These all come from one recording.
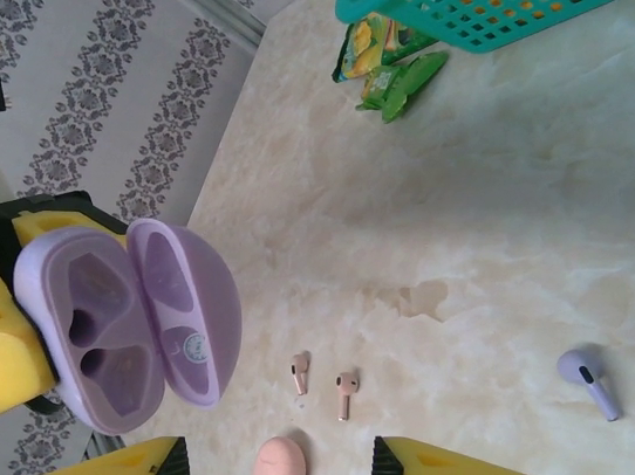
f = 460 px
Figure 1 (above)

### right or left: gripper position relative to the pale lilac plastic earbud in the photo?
left

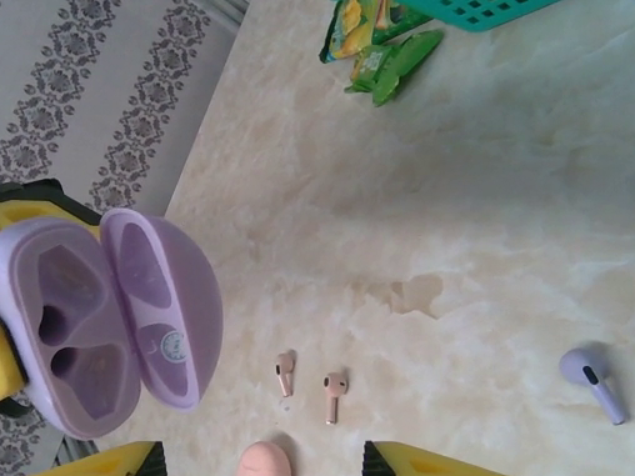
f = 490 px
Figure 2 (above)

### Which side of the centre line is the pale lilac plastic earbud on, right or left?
right

